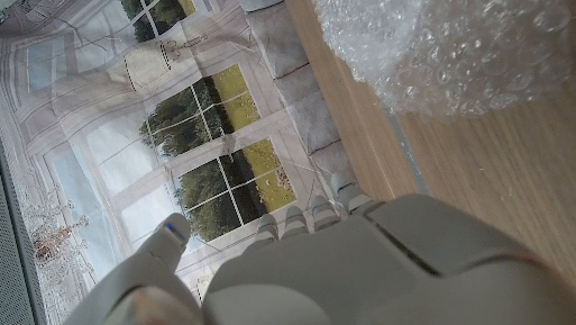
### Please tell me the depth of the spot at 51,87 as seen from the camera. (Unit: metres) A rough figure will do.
About 0.59 metres

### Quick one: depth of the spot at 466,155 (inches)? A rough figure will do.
About 9 inches

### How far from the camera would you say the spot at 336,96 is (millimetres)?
About 486 millimetres

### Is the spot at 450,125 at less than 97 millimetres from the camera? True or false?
False

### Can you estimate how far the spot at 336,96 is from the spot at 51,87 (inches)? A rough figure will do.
About 29 inches

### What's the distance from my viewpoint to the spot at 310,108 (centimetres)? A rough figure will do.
About 58 centimetres

